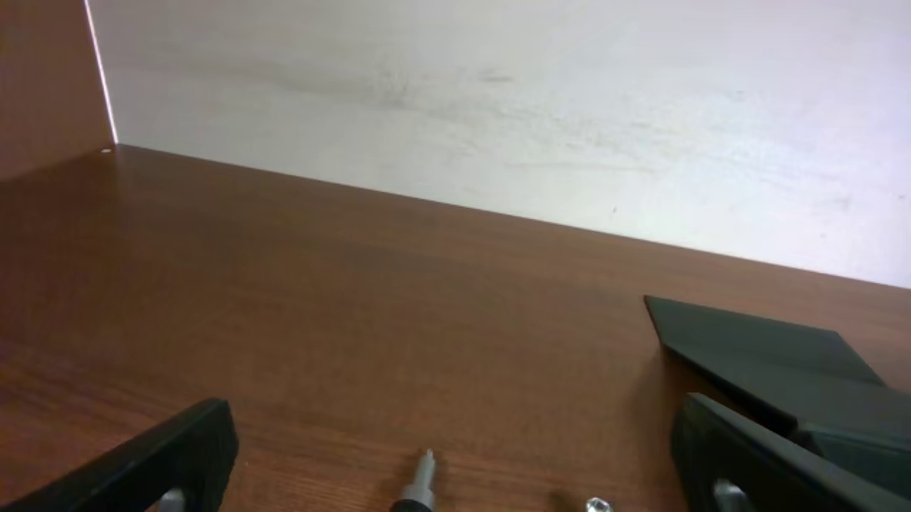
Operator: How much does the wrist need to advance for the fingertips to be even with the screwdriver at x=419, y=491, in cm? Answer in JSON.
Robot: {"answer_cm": 9.3}
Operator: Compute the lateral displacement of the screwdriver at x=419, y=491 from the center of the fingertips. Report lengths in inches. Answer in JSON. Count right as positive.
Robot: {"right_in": -0.7}
